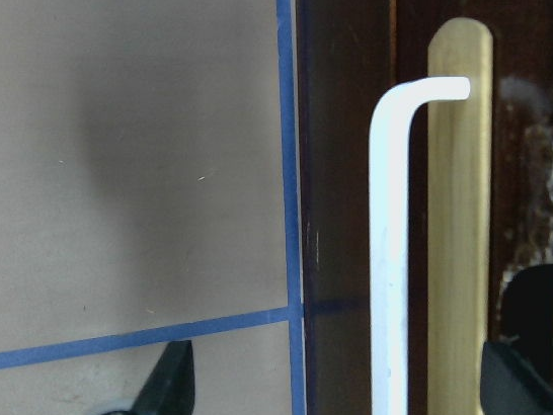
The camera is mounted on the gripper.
pale wood strip position in the image ... (x=458, y=230)
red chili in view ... 0.
range to pixel (x=175, y=116) ... 28.8 centimeters.
white bar handle position in the image ... (x=390, y=261)
